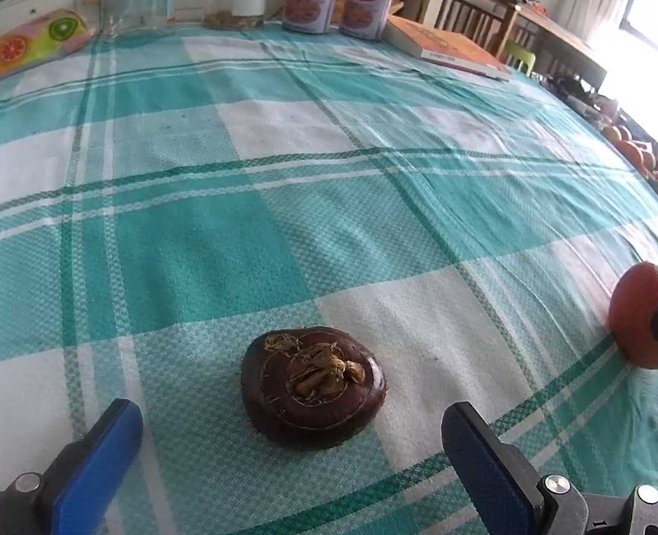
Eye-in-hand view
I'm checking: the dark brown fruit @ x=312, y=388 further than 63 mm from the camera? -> yes
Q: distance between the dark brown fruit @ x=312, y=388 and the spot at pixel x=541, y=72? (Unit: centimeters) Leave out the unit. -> 357.0
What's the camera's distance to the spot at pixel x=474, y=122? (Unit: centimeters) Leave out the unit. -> 33.3
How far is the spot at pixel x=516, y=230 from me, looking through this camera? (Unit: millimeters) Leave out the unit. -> 226
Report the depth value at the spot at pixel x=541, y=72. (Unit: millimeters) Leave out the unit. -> 2568
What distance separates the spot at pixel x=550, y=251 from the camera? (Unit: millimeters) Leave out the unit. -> 222
